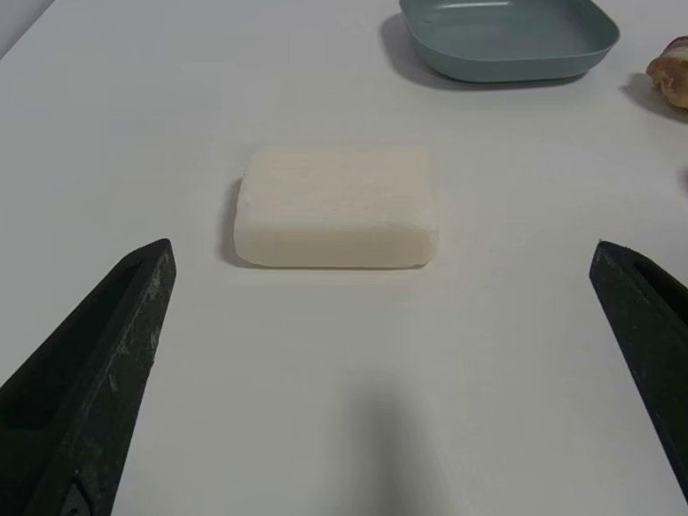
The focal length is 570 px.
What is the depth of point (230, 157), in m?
0.309
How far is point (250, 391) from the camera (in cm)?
20.5
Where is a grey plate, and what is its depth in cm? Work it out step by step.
Position in the image: (503, 30)
Edge pixels: (411, 34), (615, 24)
Size in the image = √((615 - 411)² + (34 - 24)²) = 204 px
Actual size ≈ 13.4 cm
Distance = focal length · actual size / size in the image = 570 · 13.4 / 204 = 37.4 cm
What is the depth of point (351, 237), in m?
0.233
